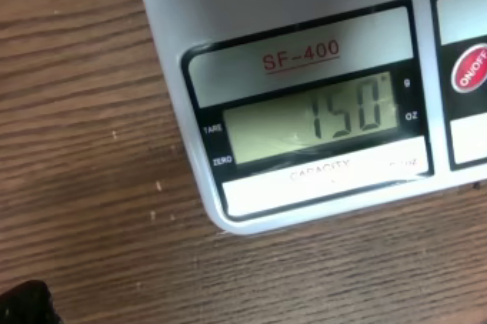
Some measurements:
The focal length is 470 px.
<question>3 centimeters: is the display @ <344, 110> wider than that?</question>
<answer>no</answer>
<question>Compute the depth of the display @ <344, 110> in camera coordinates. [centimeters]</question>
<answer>Close to 14.1 centimeters.</answer>
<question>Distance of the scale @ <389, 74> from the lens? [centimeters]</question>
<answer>Approximately 13.9 centimeters.</answer>
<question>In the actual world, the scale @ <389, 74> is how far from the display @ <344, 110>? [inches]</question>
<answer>Close to 0.7 inches.</answer>
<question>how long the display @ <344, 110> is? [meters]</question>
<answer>About 0.051 meters.</answer>
